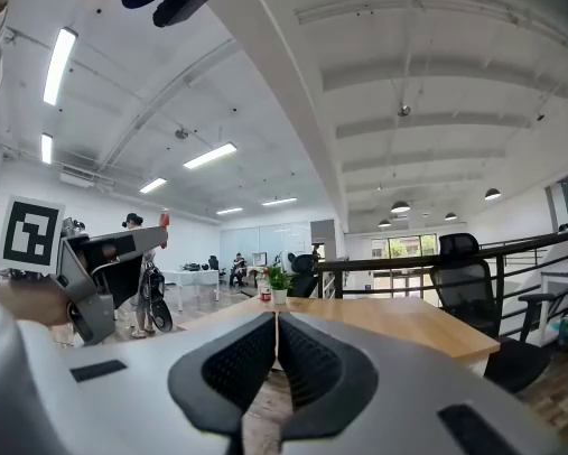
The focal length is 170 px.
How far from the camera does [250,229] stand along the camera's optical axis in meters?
6.573

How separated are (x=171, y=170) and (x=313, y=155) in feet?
15.312

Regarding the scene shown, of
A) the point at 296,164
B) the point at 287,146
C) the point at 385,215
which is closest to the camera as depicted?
the point at 287,146

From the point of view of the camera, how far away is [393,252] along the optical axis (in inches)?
246.10

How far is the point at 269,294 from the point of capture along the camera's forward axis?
1030 mm

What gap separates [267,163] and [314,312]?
14.477 feet

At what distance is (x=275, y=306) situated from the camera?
1.002 m

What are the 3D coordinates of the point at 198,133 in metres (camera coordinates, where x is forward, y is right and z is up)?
(3.156, -1.828, 2.045)

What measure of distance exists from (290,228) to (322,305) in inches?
214.18

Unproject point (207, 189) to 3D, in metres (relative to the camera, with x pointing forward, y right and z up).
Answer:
(6.072, -2.921, 1.457)

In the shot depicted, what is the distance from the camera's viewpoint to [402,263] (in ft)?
3.641

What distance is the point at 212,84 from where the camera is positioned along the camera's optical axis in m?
2.063

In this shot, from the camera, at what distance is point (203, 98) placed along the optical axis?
2280 mm

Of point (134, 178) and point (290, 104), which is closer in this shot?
point (290, 104)

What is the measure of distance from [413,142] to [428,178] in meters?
2.379

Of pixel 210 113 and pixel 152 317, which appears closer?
pixel 152 317

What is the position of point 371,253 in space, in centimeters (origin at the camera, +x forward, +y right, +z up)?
(640.7, 353.1, -105.2)

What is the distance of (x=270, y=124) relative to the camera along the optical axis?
3.157 meters

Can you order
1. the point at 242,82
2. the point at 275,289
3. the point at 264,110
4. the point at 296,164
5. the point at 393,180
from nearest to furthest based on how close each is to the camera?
1. the point at 275,289
2. the point at 242,82
3. the point at 264,110
4. the point at 296,164
5. the point at 393,180

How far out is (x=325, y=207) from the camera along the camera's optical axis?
20.785ft

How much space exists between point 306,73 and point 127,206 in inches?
243.04

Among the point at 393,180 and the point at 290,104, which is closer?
the point at 290,104

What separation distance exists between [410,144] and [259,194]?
537.4cm
